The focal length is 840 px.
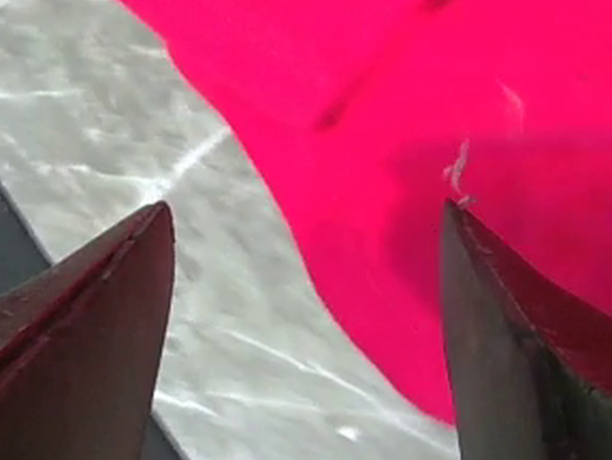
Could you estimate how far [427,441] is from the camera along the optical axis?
9.49 inches

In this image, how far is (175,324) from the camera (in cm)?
26.9

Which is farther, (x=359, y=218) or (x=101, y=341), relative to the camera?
(x=359, y=218)

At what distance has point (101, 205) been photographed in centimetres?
26.0

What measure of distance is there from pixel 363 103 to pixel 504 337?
0.347 ft

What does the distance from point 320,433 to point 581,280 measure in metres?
0.106

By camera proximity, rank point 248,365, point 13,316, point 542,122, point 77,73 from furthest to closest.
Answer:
point 248,365 > point 77,73 > point 542,122 > point 13,316

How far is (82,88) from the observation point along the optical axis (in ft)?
0.787

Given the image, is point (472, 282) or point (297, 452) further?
point (297, 452)

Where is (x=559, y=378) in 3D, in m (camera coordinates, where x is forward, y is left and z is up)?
(0.077, -0.023, -0.013)

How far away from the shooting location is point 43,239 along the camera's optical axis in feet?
0.923

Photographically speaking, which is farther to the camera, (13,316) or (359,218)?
(359,218)

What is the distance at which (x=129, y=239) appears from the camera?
126 millimetres

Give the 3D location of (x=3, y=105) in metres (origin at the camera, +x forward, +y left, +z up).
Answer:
(0.260, 0.094, 0.039)

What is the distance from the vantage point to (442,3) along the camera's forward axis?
0.553ft

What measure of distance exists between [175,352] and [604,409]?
0.221 m

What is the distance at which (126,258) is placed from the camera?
118 millimetres

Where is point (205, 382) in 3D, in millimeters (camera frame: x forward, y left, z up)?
(276, 32, -48)

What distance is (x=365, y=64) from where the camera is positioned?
0.588 ft

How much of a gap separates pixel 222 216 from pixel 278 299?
0.093 ft

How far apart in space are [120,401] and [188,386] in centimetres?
16.7

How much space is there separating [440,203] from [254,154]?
4.9 centimetres

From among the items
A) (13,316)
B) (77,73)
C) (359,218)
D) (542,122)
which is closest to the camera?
(13,316)
